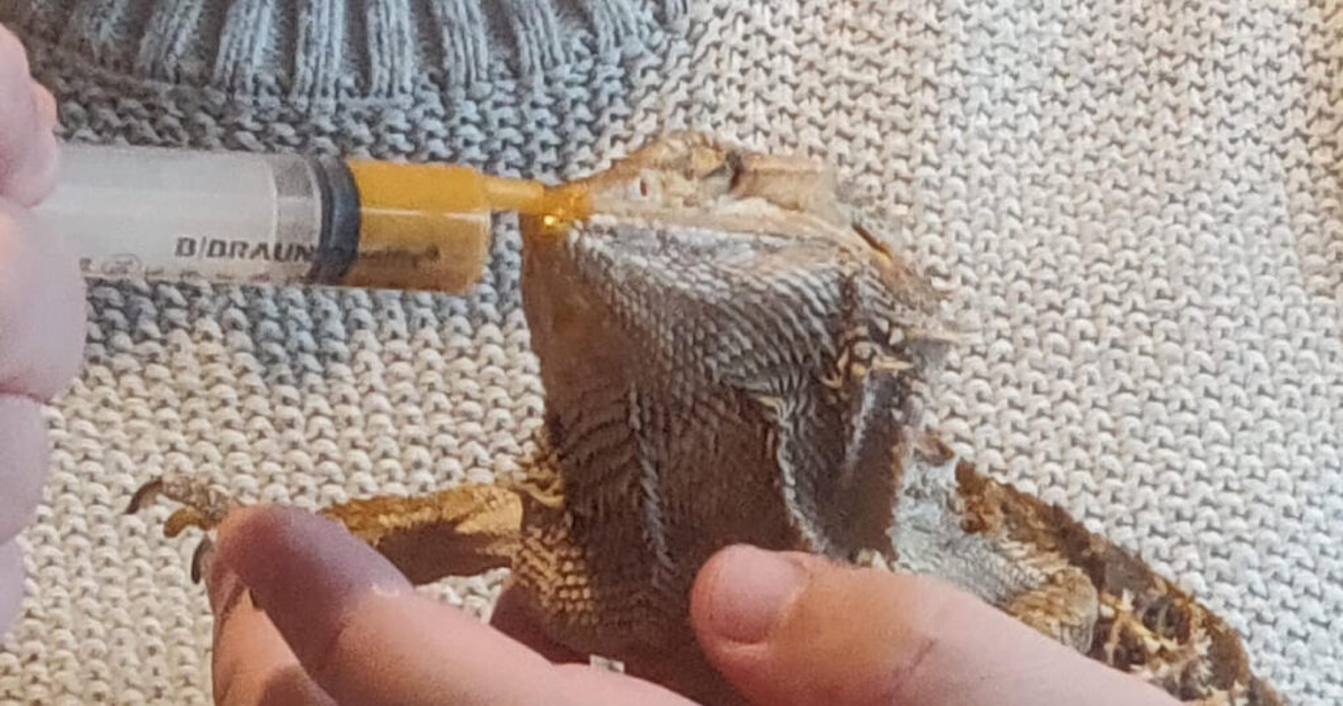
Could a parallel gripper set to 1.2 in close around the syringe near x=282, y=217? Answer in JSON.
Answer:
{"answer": true}
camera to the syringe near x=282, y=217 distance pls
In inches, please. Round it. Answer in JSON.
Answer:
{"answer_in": 12}
